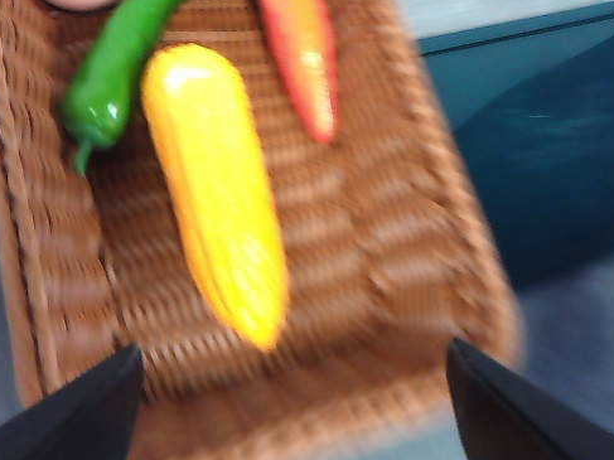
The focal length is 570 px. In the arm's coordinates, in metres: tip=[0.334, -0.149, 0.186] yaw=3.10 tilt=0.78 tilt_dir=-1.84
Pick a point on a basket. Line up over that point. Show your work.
Basket: pixel (414, 295)
Where the gripper would land: (235, 406)
Gap right in the picture ≈ 0.086 m
Gap up in the picture ≈ 0.054 m
Picture right, in the arm's axes = (cos(yaw), sin(yaw)) = (cos(3.10), sin(3.10)) = (-0.999, 0.042)
Picture up, in the arm's axes = (-sin(yaw), cos(yaw)) = (-0.042, -0.999)
Move = gap right × picture right + gap up × picture up = 0.086 × (-0.999, 0.042) + 0.054 × (-0.042, -0.999) = (-0.088, -0.050) m
Goal = tip + move = (0.334, -0.149) + (-0.088, -0.050) = (0.246, -0.199) m
Distance to move = √((-0.088)² + (-0.050)²) = 0.101 m
Lined up before the move (within 0.02 m)? 0.101 ≥ 0.02, so no
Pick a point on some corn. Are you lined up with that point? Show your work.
Corn: pixel (214, 188)
Where the gripper would land: (235, 406)
Gap right in the picture ≈ -0.015 m
Gap up in the picture ≈ 0.088 m
Picture right, in the arm's axes = (cos(yaw), sin(yaw)) = (cos(3.10), sin(3.10)) = (-0.999, 0.042)
Picture up, in the arm's axes = (-sin(yaw), cos(yaw)) = (-0.042, -0.999)
Move = gap right × picture right + gap up × picture up = -0.015 × (-0.999, 0.042) + 0.088 × (-0.042, -0.999) = (0.011, -0.089) m
Goal = tip + move = (0.334, -0.149) + (0.011, -0.089) = (0.345, -0.238) m
Distance to move = √(0.011² + (-0.089)²) = 0.090 m
Lined up (within 0.02 m)? 0.090 ≥ 0.02, so no
